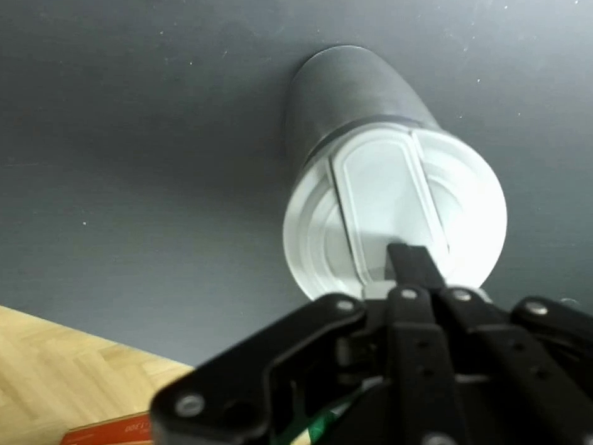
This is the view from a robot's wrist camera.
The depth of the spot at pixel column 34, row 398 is 156.2 cm.
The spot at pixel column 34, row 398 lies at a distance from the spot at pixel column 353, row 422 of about 179.2 cm.
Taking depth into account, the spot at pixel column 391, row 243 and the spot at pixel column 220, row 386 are 9.5 cm apart.
